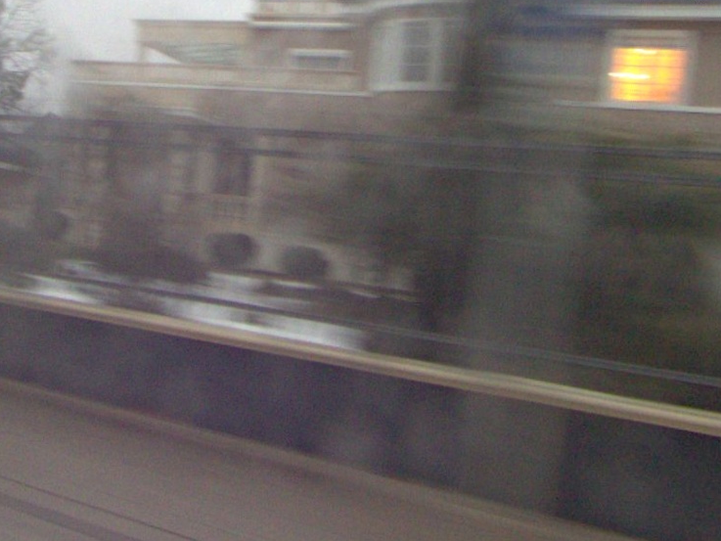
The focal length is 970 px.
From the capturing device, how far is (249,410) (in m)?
6.47

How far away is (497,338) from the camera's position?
7128 mm

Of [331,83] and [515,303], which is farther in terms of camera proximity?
[331,83]

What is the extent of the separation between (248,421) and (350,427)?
665 millimetres

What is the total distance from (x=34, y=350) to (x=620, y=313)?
4.99 metres

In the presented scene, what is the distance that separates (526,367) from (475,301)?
142 centimetres

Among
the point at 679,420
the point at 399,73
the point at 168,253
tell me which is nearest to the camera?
the point at 679,420

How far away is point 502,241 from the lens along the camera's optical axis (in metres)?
6.17

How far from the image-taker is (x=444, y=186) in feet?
23.3

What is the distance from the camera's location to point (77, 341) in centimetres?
691

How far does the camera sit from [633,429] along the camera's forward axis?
564 cm

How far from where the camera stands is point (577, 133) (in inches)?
219

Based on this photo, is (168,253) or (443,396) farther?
(168,253)

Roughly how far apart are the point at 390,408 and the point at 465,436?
0.50 meters

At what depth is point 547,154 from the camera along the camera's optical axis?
552cm

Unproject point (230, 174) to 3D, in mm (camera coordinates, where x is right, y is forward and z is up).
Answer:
(-900, 6645, 641)

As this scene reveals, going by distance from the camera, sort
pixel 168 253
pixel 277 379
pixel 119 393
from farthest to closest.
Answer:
pixel 168 253, pixel 119 393, pixel 277 379

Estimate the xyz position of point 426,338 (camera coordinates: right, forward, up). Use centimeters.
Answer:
(44, 714, -46)

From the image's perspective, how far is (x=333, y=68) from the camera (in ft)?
102

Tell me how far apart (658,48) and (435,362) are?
264 centimetres

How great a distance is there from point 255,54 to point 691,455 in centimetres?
2747

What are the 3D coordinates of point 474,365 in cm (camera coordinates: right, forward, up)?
(77, 709, -64)

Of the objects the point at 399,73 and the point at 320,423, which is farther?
the point at 399,73
